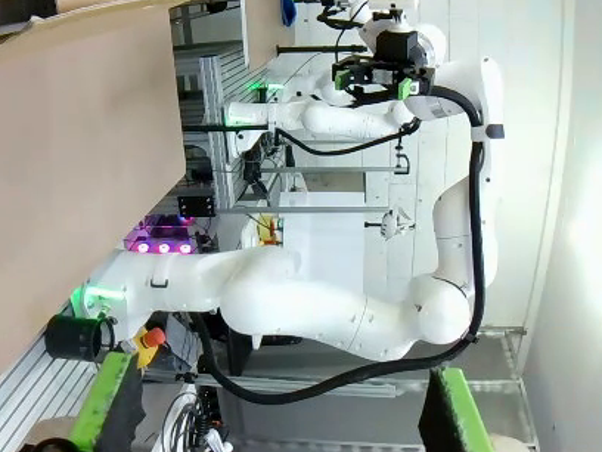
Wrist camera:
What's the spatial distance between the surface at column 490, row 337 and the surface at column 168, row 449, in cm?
359.0 centimeters
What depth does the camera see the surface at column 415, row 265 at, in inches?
146.3 inches
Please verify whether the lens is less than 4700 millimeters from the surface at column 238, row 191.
Yes
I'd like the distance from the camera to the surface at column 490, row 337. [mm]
4166 millimeters
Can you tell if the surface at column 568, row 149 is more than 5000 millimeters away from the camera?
No
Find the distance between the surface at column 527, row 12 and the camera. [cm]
307.5 centimeters
